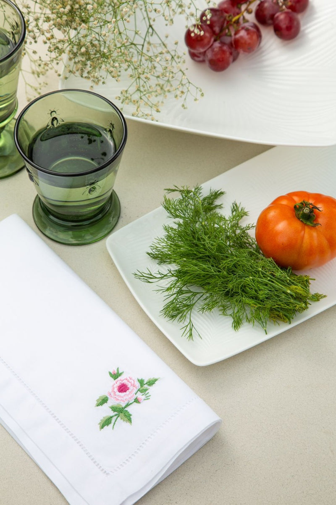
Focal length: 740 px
Q: The single red grape at 286,24 nearer to the lens than the dill sprig at 220,266? (Y/N)
A: N.
Q: The glass rim at 74,172 nearer to the lens than pixel 237,88? (Y/N)
A: Y.
Q: The embroidered pink rose at 123,397 nearer to the lens than the glass foot base at 77,227? (Y/N)
A: Y.
Q: please estimate depth for pixel 239,277
A: About 0.553 metres.
